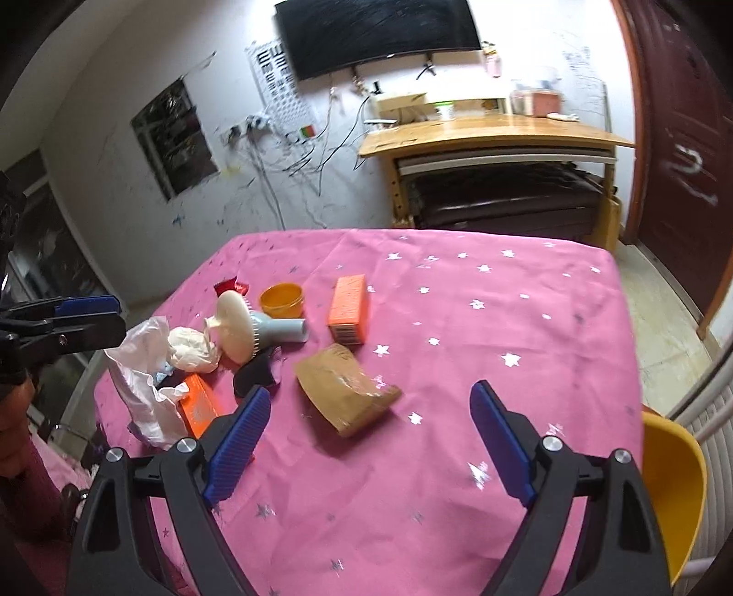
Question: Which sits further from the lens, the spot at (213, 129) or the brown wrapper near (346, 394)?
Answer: the spot at (213, 129)

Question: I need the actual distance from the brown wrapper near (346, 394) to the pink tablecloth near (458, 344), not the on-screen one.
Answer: about 3.3 inches

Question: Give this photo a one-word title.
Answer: Clutter

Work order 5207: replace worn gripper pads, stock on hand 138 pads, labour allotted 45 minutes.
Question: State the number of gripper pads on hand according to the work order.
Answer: The work order lists 138 pads on hand.

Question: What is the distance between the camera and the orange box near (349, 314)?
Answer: about 7.9 inches

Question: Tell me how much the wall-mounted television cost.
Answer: I can't tell its price from the photo.

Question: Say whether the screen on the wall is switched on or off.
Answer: The screen is dark and appears to be off.

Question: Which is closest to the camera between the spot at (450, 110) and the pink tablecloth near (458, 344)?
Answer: the pink tablecloth near (458, 344)

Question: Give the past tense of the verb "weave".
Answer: Wove

